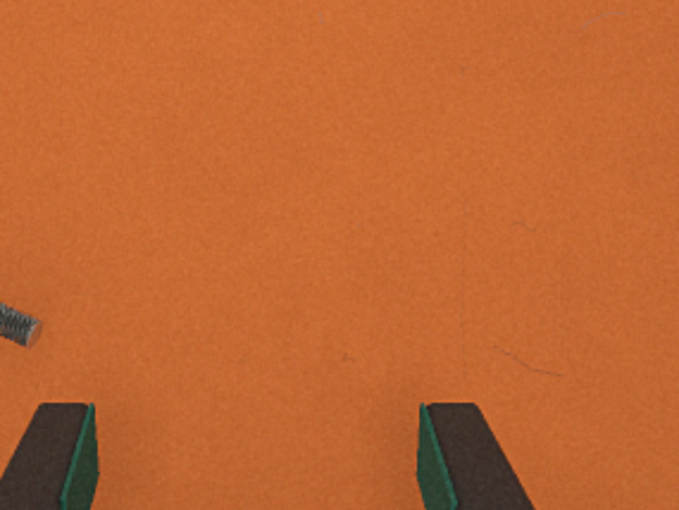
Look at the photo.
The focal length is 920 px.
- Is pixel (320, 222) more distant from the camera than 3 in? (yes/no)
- yes
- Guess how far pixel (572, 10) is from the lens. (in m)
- 0.188 m from the camera.
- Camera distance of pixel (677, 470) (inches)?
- I'd estimate 6.8 in.
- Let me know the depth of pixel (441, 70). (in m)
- It's about 0.184 m away.
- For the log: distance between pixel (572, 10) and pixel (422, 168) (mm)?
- My estimate is 44 mm.
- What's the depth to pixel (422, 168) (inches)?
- Looks like 7.1 in.
